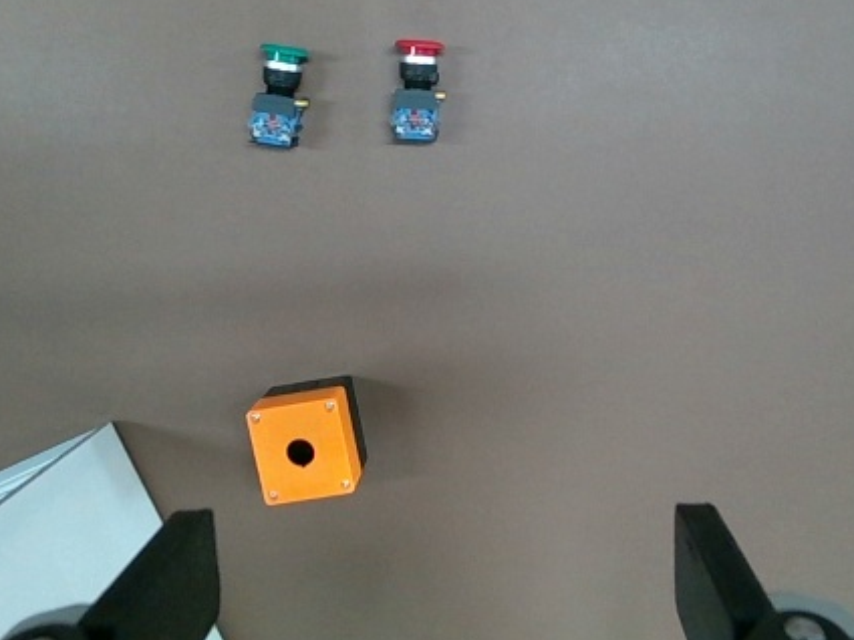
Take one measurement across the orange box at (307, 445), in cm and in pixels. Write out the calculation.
Real size ≈ 8.9 cm
Opposite edges: (296, 385), (318, 498)
Size in pixels = √((318 − 296)² + (498 − 385)²) = 115 px
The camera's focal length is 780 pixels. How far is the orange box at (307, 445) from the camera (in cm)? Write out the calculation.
Distance from the camera = focal length × real size ÷ size in pixels = 780 × 8.9 ÷ 115 = 60.4 cm
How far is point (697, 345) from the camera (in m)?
0.653
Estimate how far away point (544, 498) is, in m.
0.671
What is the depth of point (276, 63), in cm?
60.0
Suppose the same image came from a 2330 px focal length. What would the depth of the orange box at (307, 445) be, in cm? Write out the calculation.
Distance from the camera = focal length × real size ÷ size in pixels = 2330 × 8.9 ÷ 115 = 180.3 cm
